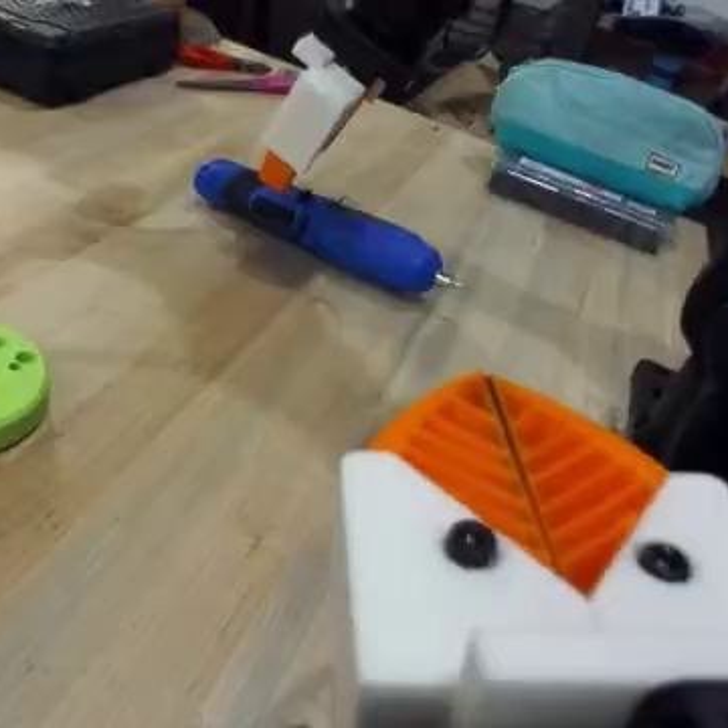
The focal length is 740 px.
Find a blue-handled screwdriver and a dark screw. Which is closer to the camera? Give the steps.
Blue-handled screwdriver: at (350, 239), depth ≈ 54.4 cm
Dark screw: at (468, 542), depth ≈ 10.9 cm
Comparison: 10.9 < 54.4
Closer: dark screw
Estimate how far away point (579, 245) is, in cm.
72.8
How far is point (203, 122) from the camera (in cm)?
73.4
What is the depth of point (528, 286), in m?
0.631
